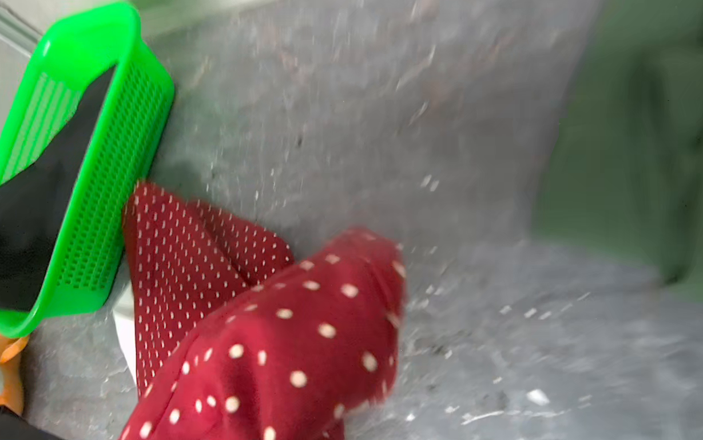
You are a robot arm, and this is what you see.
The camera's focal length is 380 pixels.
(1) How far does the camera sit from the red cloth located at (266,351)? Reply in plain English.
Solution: I'd say 98mm.
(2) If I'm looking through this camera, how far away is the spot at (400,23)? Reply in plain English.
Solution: The depth is 370mm.
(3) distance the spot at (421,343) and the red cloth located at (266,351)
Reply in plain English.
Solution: 207mm or so.
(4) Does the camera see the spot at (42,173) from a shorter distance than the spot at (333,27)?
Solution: no
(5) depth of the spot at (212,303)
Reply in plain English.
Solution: The spot at (212,303) sits about 312mm away.
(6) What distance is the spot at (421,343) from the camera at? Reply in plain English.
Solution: Its depth is about 286mm.
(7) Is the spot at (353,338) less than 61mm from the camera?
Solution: no
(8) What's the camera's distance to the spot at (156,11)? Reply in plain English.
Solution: Looks like 519mm.
